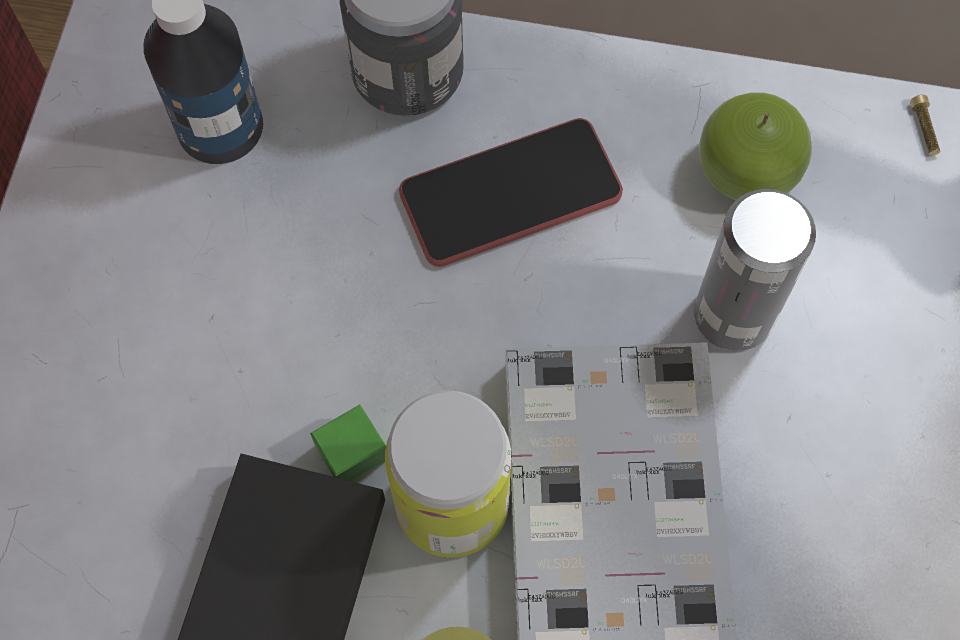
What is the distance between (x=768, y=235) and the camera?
0.80 m

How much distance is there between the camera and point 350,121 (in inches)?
38.83

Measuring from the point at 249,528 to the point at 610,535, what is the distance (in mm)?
218

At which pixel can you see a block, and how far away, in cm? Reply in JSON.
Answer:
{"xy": [349, 444], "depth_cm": 86.8}

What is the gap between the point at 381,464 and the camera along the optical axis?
2.927ft

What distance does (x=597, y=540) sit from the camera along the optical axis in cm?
84.2

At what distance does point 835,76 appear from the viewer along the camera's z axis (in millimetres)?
998

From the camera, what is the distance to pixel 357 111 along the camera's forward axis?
989 mm

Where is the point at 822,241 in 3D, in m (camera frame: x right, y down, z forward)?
(0.231, -0.053, 0.950)

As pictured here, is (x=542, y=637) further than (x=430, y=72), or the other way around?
(x=430, y=72)

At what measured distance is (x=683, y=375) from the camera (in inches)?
34.70

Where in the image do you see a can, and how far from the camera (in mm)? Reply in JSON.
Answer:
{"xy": [753, 268], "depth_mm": 800}

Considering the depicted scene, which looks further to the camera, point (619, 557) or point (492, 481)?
point (619, 557)

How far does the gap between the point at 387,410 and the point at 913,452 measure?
336 mm

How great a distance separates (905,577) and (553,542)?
0.22 metres

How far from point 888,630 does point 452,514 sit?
0.29 metres

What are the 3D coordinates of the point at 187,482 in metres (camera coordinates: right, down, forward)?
(-0.185, 0.103, 0.888)

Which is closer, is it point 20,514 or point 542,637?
point 542,637

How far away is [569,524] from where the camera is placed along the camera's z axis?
84.6 centimetres
